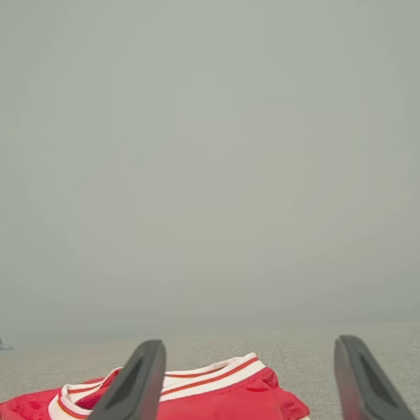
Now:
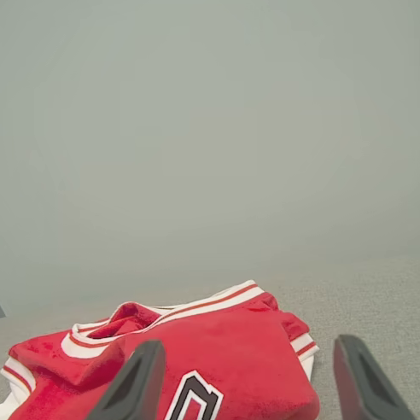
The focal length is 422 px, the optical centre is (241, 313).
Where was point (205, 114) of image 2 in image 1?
[218, 161]
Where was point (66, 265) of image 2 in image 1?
[67, 297]
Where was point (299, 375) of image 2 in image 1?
out of view
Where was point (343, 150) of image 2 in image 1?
[353, 205]
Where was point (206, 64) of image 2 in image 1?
[222, 113]
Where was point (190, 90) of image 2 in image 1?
[205, 137]
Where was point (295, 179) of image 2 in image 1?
[303, 230]
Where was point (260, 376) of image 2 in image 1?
out of view
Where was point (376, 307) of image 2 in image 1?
hidden
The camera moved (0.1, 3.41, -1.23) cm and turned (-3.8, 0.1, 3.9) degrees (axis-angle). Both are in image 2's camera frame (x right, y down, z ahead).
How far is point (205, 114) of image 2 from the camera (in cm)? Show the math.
Match in image 1: (218, 161)
Lens distortion: small
Corrected for the turn = (218, 161) rotated by (3.8, -0.1, -3.9) degrees = (205, 131)
Shift in y = 131 - 114 = 17 px
Pixels from centre = 131 - 313 = -182 px
Depth = (focal length · move down - pixels from centre · move ahead) / shift = (422 · 3.41 - (-182) · (-1.23)) / 17 = (1439.02 - 223.86) / 17 = 1215.16 / 17 = 71.5 cm
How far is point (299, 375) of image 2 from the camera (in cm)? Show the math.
Match in image 1: out of view, so can't triangulate
Depth ≈ 22.6 cm
